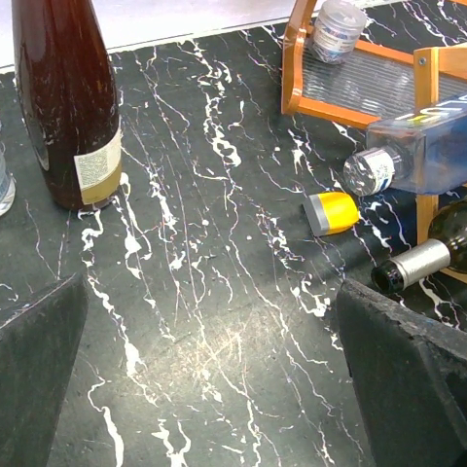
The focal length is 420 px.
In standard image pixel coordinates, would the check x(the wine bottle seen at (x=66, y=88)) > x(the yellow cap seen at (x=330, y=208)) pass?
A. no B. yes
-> A
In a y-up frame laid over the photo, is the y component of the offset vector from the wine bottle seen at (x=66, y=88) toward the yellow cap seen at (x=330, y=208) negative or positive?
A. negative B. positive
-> A
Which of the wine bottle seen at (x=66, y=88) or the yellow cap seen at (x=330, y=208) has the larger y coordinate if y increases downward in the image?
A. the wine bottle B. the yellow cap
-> B
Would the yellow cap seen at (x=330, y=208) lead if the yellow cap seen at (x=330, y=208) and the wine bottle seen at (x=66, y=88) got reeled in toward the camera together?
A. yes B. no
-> B
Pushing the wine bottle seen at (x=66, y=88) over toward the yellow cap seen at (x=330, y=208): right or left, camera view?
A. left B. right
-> B
